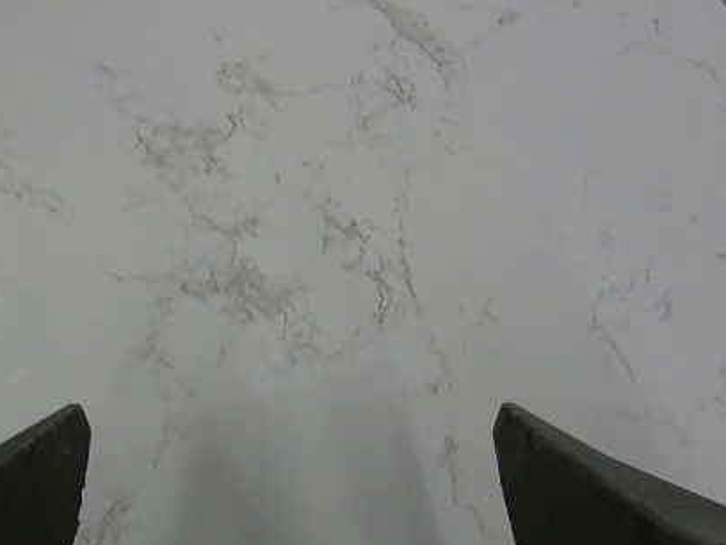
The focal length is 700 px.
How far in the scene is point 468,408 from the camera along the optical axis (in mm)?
218

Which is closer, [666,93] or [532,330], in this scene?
[532,330]

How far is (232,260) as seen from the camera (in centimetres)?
23.7

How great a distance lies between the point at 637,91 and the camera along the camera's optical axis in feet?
1.042

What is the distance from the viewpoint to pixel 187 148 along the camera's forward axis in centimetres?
26.2

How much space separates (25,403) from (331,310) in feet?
0.327

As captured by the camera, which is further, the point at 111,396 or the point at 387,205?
the point at 387,205

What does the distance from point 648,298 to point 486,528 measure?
10.7cm

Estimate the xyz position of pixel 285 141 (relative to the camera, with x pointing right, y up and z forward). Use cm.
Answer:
(-3.0, 5.0, 27.1)

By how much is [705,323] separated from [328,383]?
0.443 feet

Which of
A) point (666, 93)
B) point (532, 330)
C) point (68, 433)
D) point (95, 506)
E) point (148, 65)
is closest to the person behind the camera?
point (68, 433)

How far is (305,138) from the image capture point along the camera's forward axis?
0.899 ft

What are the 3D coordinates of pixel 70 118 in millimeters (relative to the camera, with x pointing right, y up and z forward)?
(-113, 59, 263)

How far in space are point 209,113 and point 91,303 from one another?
0.095 metres

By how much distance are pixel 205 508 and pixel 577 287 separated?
14.8cm

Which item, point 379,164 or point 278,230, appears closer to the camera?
point 278,230

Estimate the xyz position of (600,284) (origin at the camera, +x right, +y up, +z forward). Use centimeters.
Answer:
(8.3, -0.5, 25.4)

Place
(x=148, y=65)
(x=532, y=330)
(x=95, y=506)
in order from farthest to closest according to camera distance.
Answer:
(x=148, y=65) → (x=532, y=330) → (x=95, y=506)

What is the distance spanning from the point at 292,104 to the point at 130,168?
0.071 meters

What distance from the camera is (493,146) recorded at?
11.24 inches

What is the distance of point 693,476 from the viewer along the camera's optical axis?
0.217 metres

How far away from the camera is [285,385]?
0.213 m

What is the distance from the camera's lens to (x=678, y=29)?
13.67 inches
